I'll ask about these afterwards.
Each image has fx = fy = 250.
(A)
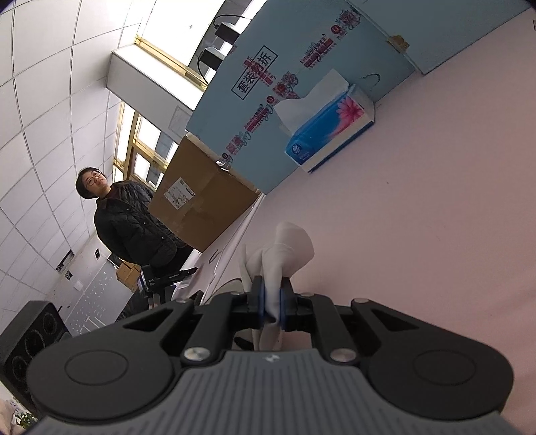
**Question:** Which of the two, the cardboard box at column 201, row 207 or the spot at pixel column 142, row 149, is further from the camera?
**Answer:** spot at pixel column 142, row 149

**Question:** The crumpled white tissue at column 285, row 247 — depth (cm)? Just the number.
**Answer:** 15

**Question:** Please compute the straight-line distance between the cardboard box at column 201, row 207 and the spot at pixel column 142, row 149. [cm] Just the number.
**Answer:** 328

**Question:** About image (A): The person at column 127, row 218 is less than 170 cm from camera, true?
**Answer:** Yes.

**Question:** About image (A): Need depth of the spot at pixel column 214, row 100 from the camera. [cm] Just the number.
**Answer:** 50

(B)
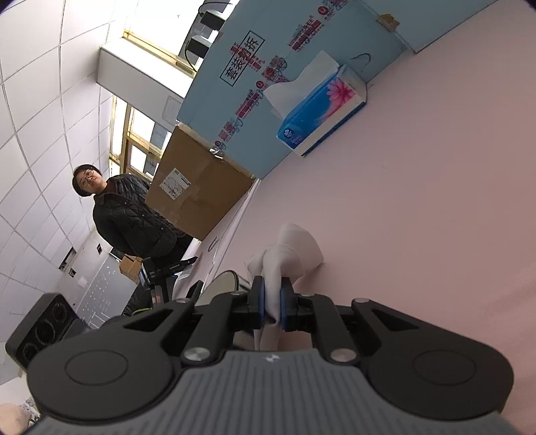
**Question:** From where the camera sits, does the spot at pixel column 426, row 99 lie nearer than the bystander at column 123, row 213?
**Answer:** Yes.

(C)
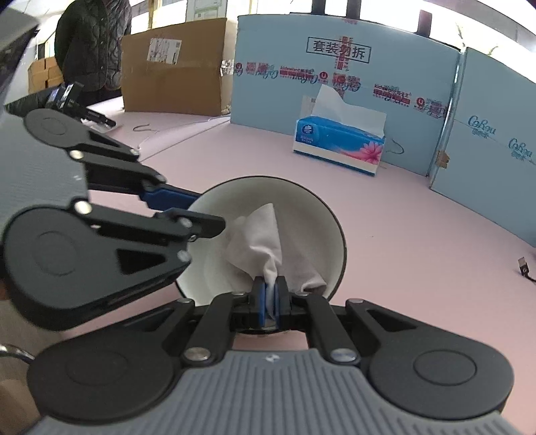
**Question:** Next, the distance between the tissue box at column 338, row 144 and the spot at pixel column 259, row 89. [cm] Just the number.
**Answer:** 24

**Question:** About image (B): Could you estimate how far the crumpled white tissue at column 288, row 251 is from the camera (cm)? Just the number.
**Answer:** 14

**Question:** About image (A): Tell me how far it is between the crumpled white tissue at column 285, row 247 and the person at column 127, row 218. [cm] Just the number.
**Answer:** 144

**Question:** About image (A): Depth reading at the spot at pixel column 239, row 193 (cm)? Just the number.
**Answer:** 72

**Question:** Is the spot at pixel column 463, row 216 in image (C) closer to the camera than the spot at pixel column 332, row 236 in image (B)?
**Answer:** No.

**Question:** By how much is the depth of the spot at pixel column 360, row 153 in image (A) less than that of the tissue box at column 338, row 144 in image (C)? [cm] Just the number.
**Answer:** 9

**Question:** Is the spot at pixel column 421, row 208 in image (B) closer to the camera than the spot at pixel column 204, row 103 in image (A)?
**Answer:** Yes.

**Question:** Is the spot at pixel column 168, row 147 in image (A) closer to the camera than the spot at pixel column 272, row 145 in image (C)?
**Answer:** No.

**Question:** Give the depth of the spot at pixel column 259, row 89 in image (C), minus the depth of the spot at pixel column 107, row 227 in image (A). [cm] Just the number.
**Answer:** -76

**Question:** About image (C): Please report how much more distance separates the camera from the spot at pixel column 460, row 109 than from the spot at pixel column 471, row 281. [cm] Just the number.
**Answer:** 8

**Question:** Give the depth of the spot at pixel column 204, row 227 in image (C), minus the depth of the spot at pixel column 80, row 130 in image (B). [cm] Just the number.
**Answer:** -212

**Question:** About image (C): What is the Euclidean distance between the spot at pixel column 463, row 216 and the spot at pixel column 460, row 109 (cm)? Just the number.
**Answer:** 18

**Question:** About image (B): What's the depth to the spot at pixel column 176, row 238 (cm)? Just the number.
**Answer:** 140

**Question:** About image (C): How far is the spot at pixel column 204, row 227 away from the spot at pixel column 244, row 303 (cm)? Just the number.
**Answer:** 6

